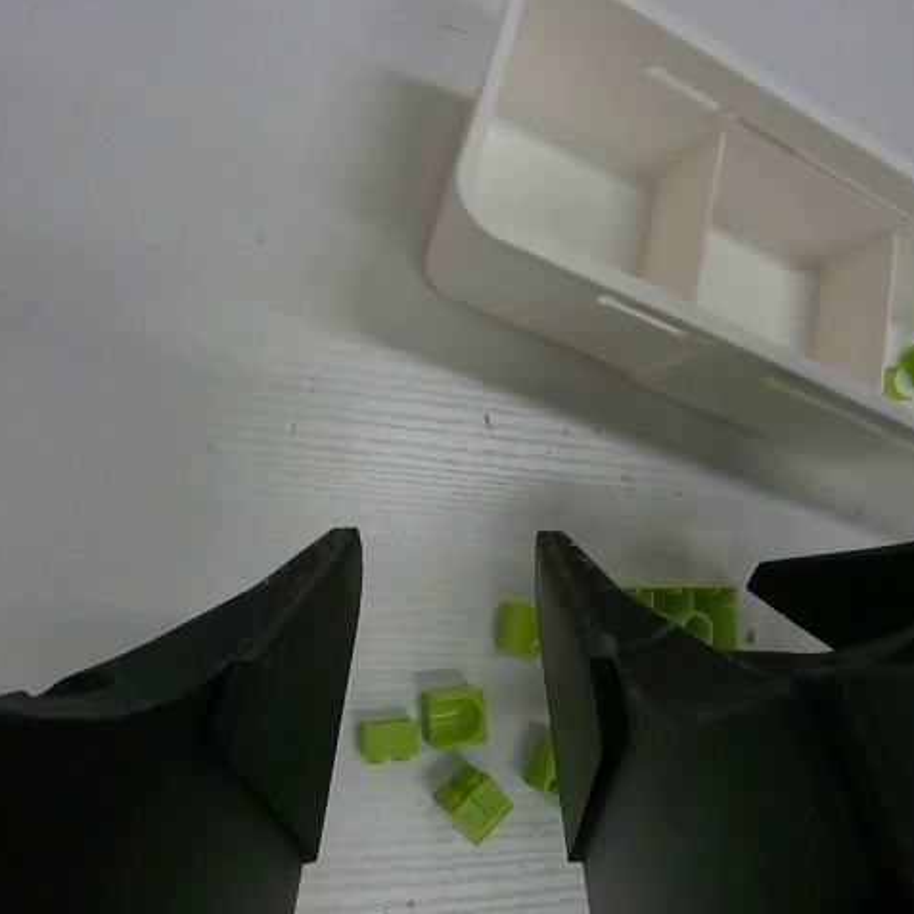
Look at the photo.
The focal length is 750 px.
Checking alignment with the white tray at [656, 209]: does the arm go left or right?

right

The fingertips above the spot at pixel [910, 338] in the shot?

Nope

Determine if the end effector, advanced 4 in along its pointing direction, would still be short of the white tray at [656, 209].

Yep

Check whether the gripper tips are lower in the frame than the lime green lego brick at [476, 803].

Nope

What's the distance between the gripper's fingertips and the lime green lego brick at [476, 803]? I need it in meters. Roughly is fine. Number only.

0.11

